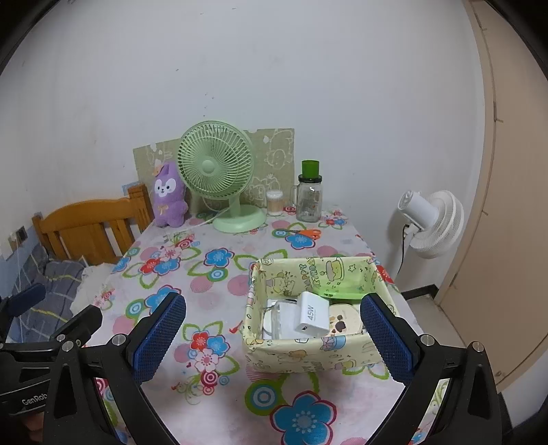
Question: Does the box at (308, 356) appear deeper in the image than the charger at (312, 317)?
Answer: no

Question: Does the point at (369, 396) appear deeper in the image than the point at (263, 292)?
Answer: no

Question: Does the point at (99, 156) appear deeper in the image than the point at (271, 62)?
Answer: yes

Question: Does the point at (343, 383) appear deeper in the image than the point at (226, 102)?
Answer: no

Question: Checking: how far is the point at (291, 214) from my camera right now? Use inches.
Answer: 27.8

